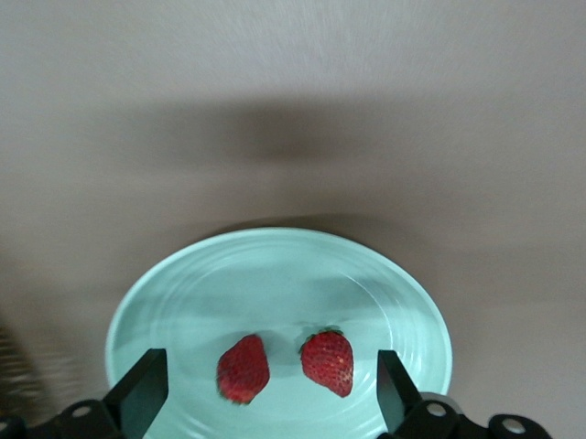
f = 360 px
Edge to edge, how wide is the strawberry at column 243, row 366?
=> The strawberry at column 243, row 366: about 3.4 cm.
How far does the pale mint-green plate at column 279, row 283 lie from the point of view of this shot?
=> Its depth is about 20.3 cm.
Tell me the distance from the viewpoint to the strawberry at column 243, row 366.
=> Estimated at 20.3 cm.
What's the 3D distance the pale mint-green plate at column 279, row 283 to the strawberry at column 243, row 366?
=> Somewhere around 5.2 cm.
